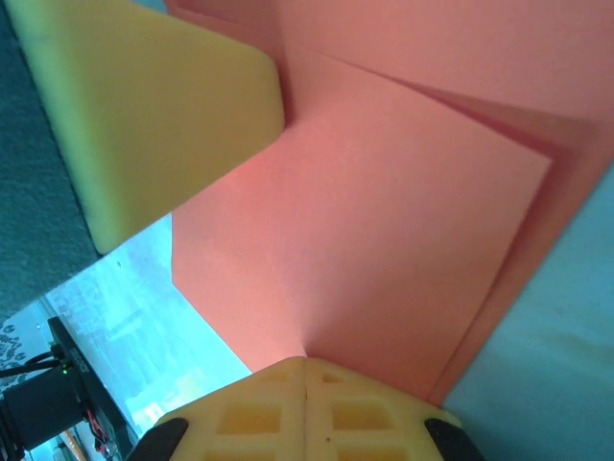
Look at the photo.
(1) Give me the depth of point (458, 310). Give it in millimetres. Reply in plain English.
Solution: 60 millimetres.
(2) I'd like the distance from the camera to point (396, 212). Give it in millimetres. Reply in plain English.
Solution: Depth: 63 millimetres.
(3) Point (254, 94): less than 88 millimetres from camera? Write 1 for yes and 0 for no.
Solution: 1
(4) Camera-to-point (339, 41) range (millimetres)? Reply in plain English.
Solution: Approximately 61 millimetres.
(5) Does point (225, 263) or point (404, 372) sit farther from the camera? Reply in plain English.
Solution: Point (225, 263) is further away.
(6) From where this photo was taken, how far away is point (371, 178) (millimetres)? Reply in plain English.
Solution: Depth: 64 millimetres.
